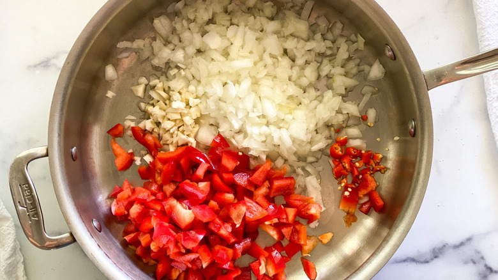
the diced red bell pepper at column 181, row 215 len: 2.7 centimetres
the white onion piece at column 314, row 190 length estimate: 3.1 centimetres
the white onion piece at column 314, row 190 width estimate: 1.3 centimetres
